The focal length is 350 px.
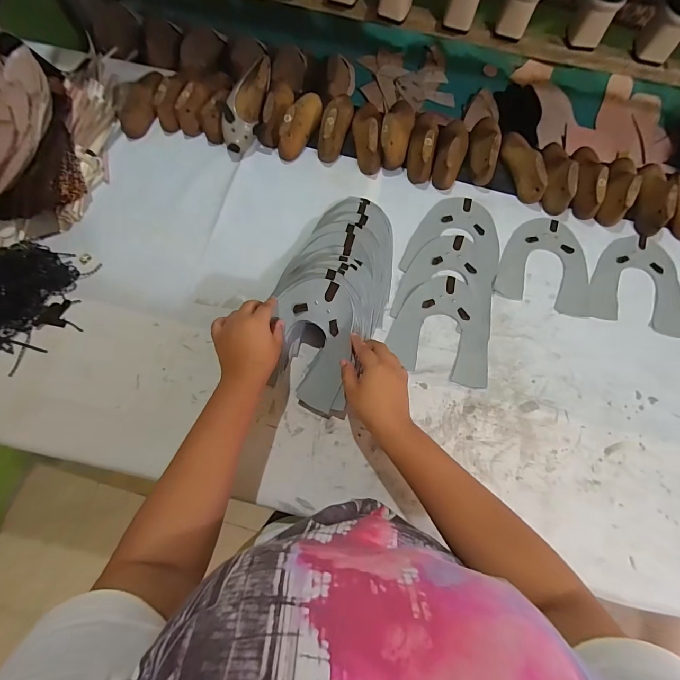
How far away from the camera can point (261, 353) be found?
1.361 feet

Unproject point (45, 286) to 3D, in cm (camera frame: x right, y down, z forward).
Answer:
(-44.4, -8.1, 52.7)

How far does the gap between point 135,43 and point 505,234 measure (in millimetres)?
865

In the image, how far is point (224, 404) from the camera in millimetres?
390

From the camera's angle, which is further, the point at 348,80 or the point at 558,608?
the point at 348,80

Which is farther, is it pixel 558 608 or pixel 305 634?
pixel 558 608

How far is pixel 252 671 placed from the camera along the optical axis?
15.1 centimetres

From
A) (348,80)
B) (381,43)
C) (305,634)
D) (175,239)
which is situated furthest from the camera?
(381,43)

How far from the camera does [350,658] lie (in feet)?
0.522

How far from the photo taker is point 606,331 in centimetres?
54.4

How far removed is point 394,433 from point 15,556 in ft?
4.904

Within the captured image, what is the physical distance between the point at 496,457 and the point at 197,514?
0.389m

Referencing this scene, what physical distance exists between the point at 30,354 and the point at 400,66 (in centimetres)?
96.4

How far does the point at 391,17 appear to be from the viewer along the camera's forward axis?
0.555 meters

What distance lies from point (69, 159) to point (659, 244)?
37.83 inches

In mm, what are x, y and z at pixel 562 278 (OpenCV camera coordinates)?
(362, -99, 569)

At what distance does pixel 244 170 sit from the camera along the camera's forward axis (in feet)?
1.971

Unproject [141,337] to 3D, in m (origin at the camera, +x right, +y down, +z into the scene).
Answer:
(-0.296, -0.004, 0.522)

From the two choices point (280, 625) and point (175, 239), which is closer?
point (280, 625)

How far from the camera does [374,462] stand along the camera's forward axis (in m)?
0.484

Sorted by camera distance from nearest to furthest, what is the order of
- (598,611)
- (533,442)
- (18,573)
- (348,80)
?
(598,611), (533,442), (348,80), (18,573)

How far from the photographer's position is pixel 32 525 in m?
1.167

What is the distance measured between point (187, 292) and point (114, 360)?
0.143 m
